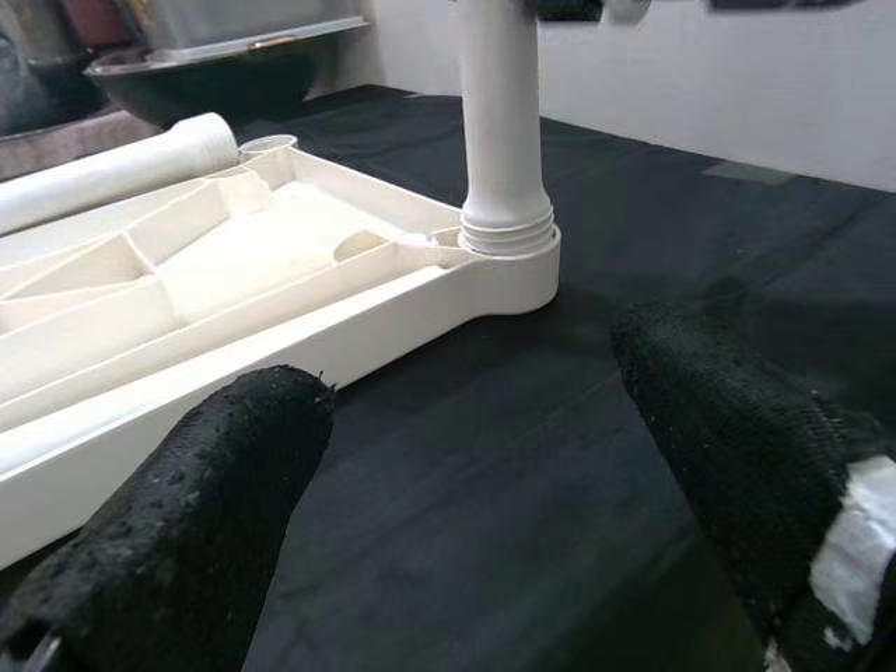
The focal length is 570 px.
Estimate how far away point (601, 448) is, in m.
0.200
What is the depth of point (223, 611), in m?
0.066
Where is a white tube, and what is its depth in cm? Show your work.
Position in the image: (198, 147)
Edges: (107, 151), (121, 199)
Size in the image = √((121 − 107)² + (199 − 151)²) = 50 px
Actual size ≈ 3.3 cm
Depth = focal length × actual size ÷ size in the image = 570 × 3.3 ÷ 50 = 37.6 cm
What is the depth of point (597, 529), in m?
0.175
